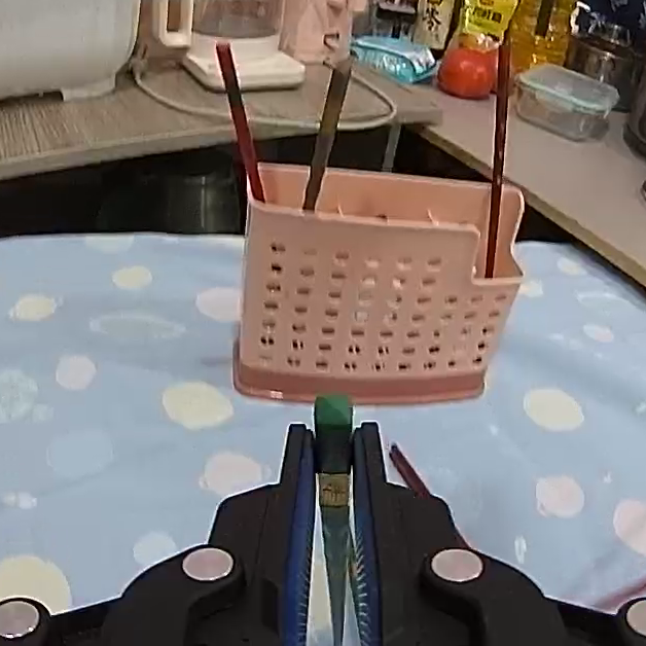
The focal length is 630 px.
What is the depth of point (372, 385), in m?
0.433
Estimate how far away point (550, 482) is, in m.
0.395
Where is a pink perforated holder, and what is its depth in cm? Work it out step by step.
Location: (372, 310)
Opposite edges: (241, 278), (512, 301)
Size in pixels = sqrt((512 - 241)^2 + (301 - 278)^2) = 272 px
Physical size: about 18.0 cm
Distance = focal length * physical size / size in pixels = 630 * 18.0 / 272 = 41.7 cm
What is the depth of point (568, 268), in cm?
65.0
